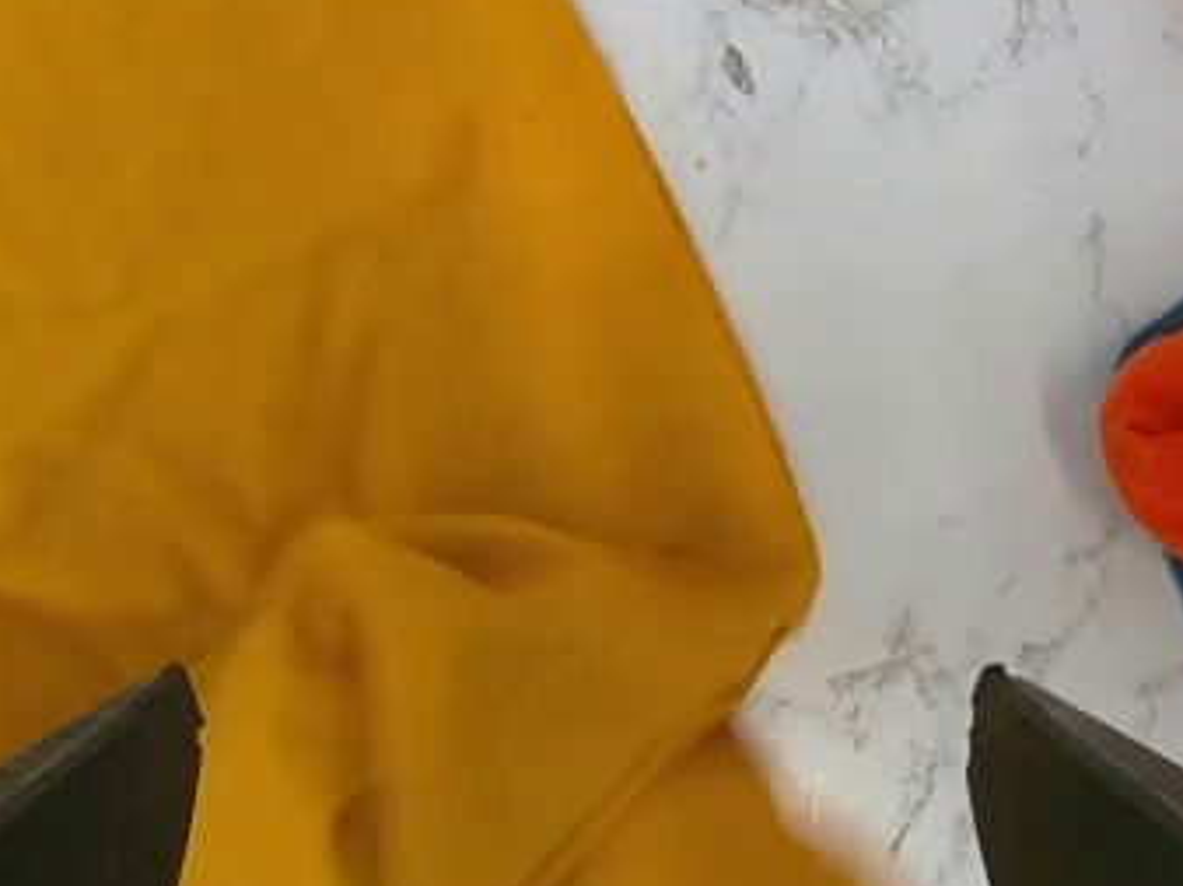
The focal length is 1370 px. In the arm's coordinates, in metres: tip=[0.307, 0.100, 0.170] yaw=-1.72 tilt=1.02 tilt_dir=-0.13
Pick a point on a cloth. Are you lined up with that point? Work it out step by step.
Cloth: pixel (225, 306)
Spot straight below the gripper: (601, 721)
Offset right in the picture ~ -0.086 m
Offset up in the picture ~ 0.095 m
Picture right, in the arm's axes = (cos(yaw), sin(yaw)) = (cos(-1.72), sin(-1.72)) = (-0.149, -0.989)
Picture up, in the arm's axes = (-sin(yaw), cos(yaw)) = (0.989, -0.149)
Move = offset right * picture right + offset up * picture up = -0.086 * (-0.149, -0.989) + 0.095 * (0.989, -0.149) = (0.107, 0.071) m
Target = tip + move = (0.307, 0.100) + (0.107, 0.071) = (0.414, 0.171) m
Distance to move = sqrt(0.107**2 + 0.071**2) = 0.128 m
Lined up (within 0.02 m)? 0.128 >= 0.02, so no
